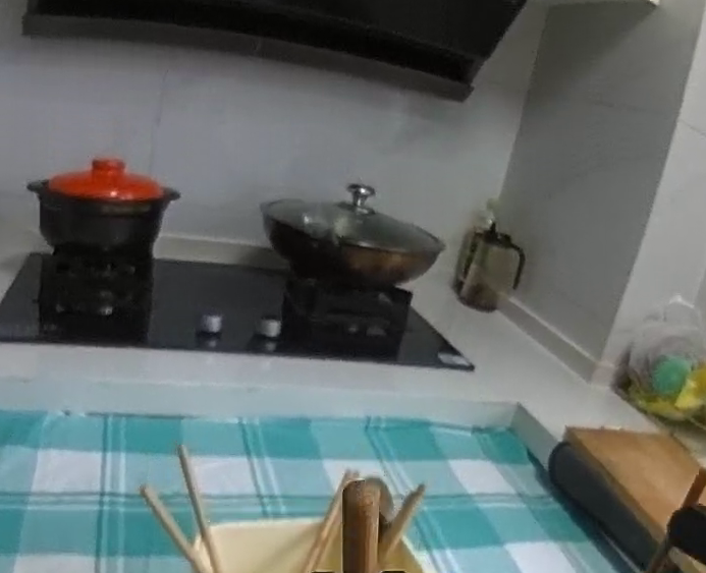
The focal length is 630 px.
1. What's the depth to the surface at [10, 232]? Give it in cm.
113.6 cm
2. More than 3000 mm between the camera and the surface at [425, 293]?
no
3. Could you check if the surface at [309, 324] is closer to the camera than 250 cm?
yes
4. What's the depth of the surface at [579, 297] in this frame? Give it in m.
1.140 m
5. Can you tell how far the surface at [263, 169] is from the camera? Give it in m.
1.272 m
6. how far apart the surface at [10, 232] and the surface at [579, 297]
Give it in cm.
111.4 cm
